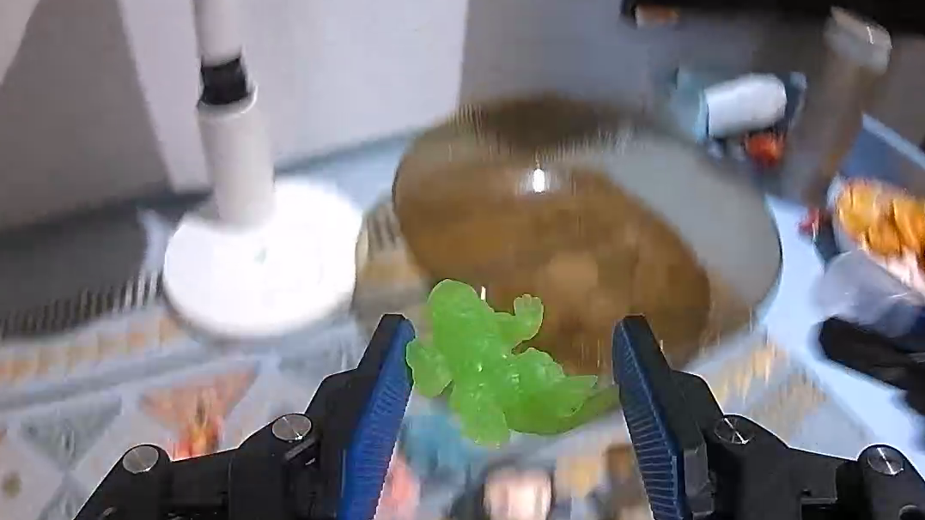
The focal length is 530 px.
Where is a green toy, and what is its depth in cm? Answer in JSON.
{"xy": [503, 388], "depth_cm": 11.6}
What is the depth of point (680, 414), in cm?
8.2
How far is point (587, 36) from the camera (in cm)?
51.4
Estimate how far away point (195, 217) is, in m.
0.355
